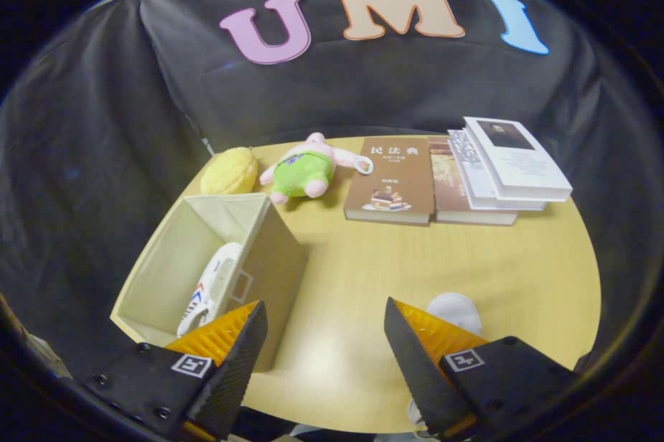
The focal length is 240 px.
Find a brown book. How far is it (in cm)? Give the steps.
Pixel: (390, 180)
Endpoints: (354, 176), (434, 182)
Apparent size = √((434 − 354)² + (182 − 176)²) = 80 px
Actual size ≈ 16.7 cm
Distance from the camera = focal length × actual size / apparent size = 240 × 16.7 / 80 = 50.1 cm
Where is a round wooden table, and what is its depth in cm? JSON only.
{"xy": [436, 265], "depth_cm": 35.5}
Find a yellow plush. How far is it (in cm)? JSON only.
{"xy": [230, 171], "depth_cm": 54.1}
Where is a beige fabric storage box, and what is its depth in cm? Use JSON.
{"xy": [274, 265], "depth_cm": 32.3}
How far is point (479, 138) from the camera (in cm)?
39.6
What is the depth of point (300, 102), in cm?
71.1
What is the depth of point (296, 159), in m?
0.466
